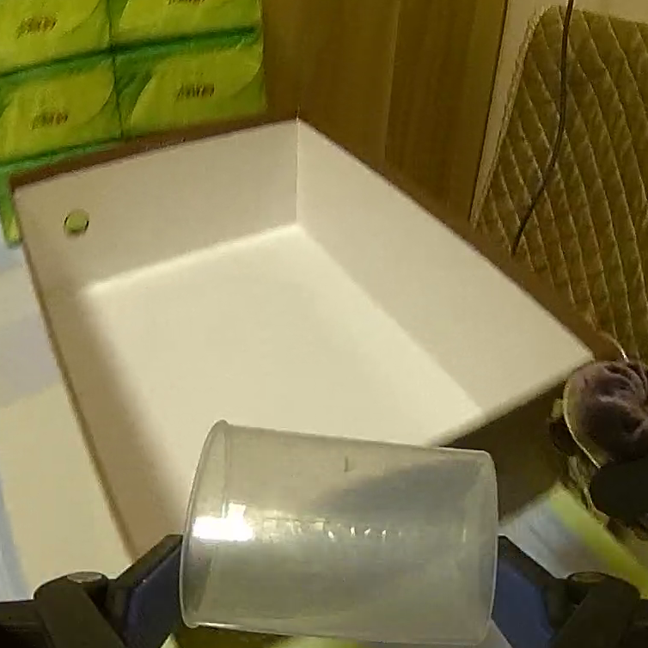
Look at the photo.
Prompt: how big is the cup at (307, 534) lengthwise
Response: ~7.0 cm.

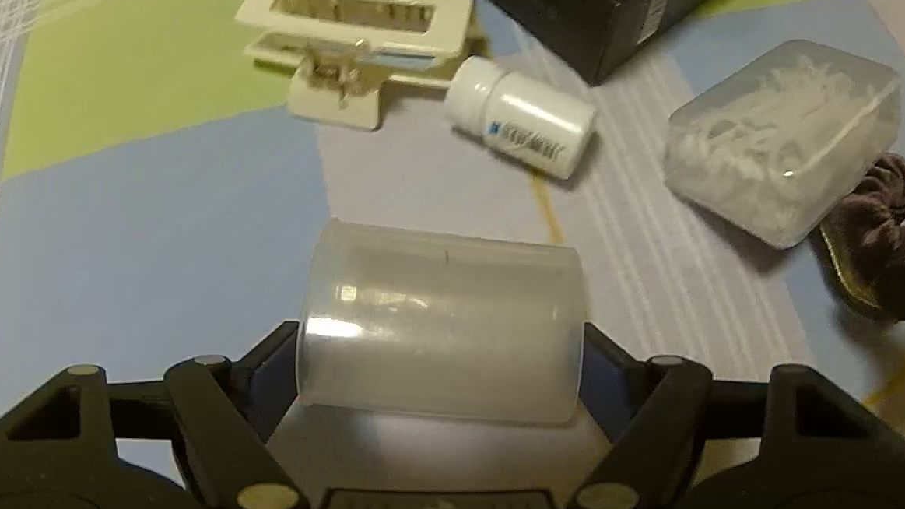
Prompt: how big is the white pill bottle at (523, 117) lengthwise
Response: ~4.8 cm.

